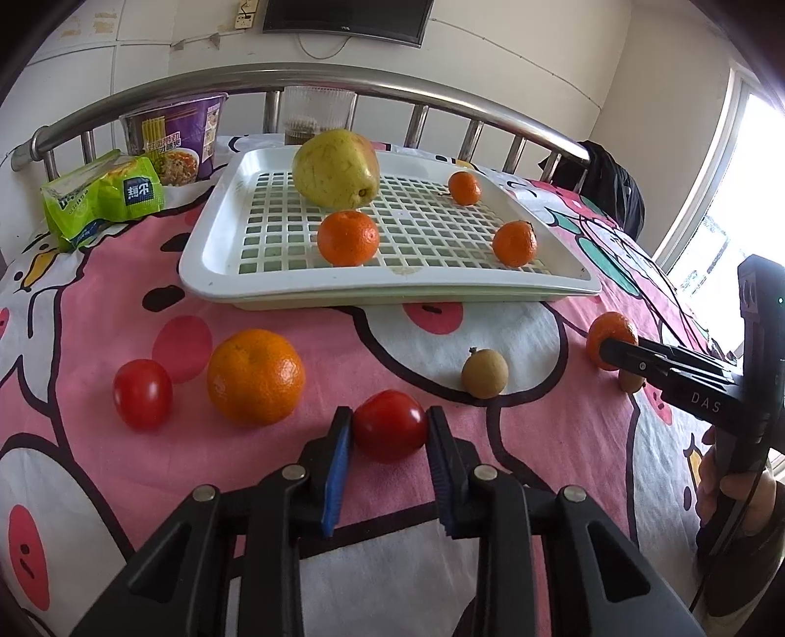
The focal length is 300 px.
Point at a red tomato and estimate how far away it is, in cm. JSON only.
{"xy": [388, 425], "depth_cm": 10.5}
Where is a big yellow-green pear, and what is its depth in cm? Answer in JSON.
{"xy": [336, 166], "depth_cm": 19.0}
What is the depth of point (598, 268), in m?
0.332
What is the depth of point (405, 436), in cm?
10.5
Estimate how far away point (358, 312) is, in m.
0.176
